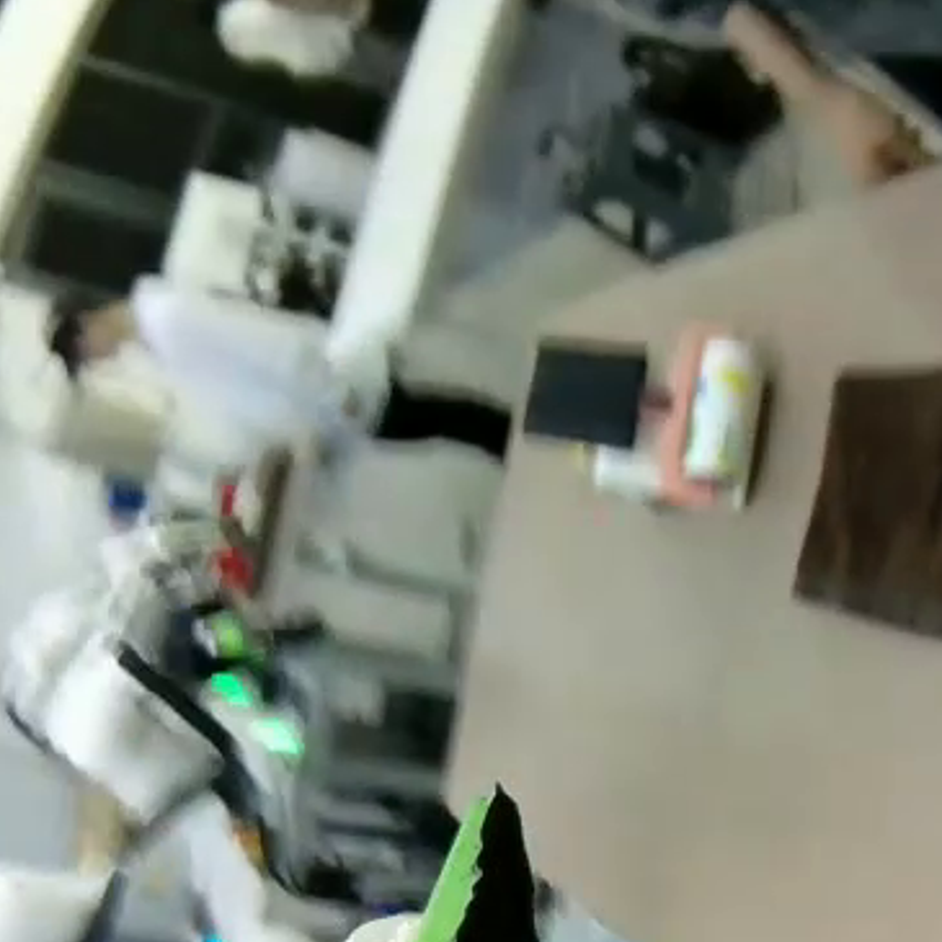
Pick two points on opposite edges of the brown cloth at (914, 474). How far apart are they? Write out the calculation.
Real size ≈ 15.9 cm
Edge pixels: (884, 620), (937, 370)
Apparent size = √((937 - 884)² + (620 - 370)²) = 256 px
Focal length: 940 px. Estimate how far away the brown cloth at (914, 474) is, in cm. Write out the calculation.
Distance from the camera = focal length · real size / apparent size = 940 · 15.9 / 256 = 58.4 cm
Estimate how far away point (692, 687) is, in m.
0.711
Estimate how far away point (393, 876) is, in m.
2.308
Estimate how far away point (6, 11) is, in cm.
412.7
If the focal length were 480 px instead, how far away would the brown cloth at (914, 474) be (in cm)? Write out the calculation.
Distance from the camera = focal length · real size / apparent size = 480 · 15.9 / 256 = 29.8 cm
